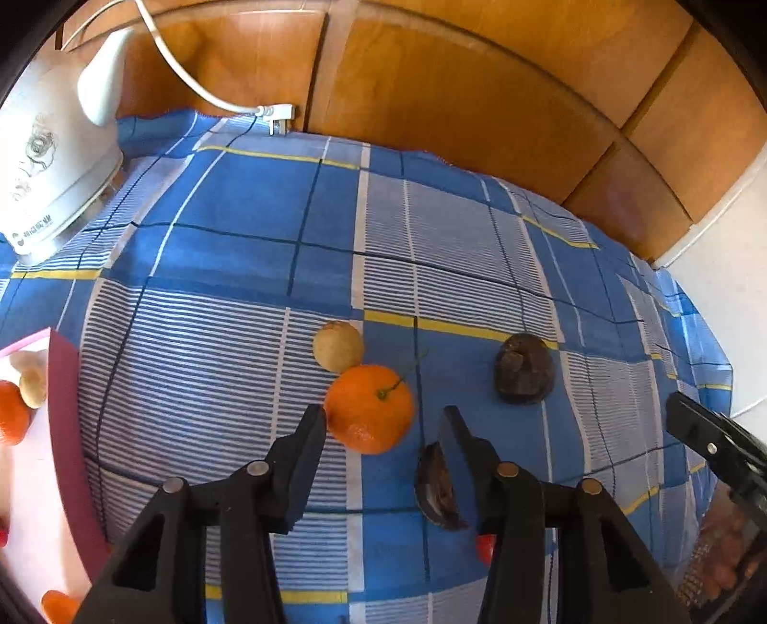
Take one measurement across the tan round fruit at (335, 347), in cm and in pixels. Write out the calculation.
Physical size ≈ 2.6 cm
Endpoints: (314, 358), (361, 334)
Size in the image = √((361 - 314)² + (358 - 334)²) = 53 px
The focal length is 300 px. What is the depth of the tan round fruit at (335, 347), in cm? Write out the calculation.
Distance from the camera = focal length · physical size / size in the image = 300 · 2.6 / 53 = 14.7 cm
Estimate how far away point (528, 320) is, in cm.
21.4
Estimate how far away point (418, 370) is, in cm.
16.8
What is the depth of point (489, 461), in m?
0.08
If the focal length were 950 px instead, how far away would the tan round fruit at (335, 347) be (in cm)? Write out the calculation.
Distance from the camera = focal length · physical size / size in the image = 950 · 2.6 / 53 = 46.6 cm
